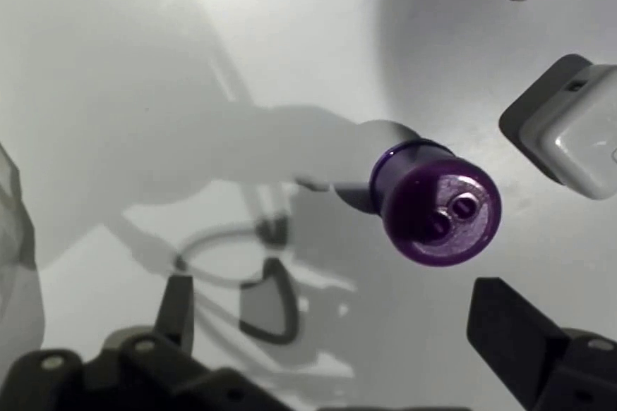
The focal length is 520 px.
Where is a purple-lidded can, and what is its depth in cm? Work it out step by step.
Pixel: (435, 197)
Edges: (402, 253), (460, 158)
Span in the image = √((460 − 402)² + (253 − 158)²) = 111 px
Physical span ≈ 4.3 cm
Depth = focal length × physical span / span in the image = 520 × 4.3 / 111 = 20.1 cm
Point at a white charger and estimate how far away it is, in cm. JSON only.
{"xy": [598, 130], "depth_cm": 21.7}
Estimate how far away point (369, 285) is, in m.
0.279
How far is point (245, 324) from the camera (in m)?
0.295
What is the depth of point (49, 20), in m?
0.257
